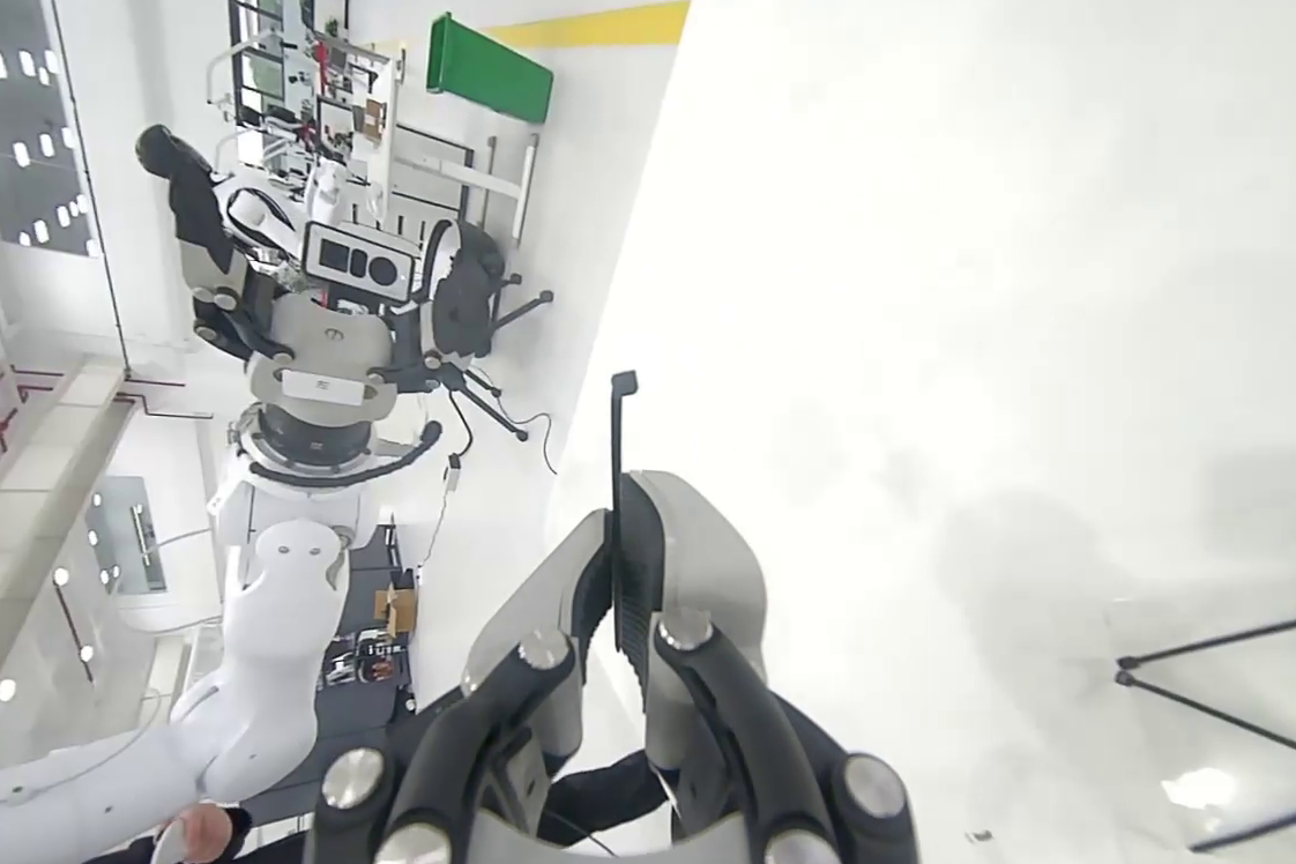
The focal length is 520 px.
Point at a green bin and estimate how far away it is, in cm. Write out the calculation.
Position in the image: (473, 67)
Edge pixels: (429, 49), (551, 87)
Size in pixels = √((551 - 429)² + (87 - 49)²) = 128 px
True size ≈ 48.0 cm
Distance from the camera = focal length · true size / size in pixels = 520 · 48.0 / 128 = 195.0 cm
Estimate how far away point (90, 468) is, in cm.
492.1
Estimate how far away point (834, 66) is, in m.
0.29
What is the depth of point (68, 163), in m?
4.52
